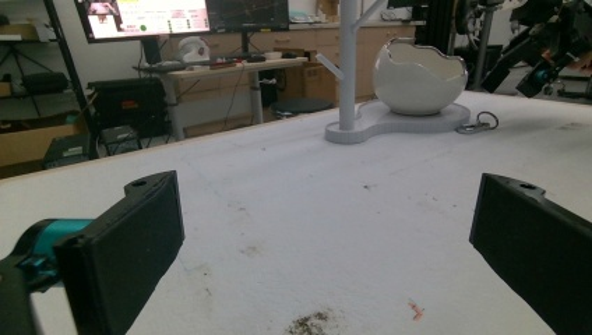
(1) width of the white bowl at 420,76? I need it in metres.
Solution: Close to 0.123 m.
(2) Report the depth value at the white bowl at 420,76. I need it in metres.
Solution: 0.401 m from the camera.
(3) Please determine how far apart the white bowl at 420,76 and the clip at 471,129 are. I need it in metres.
Solution: Around 0.103 m, point to point.
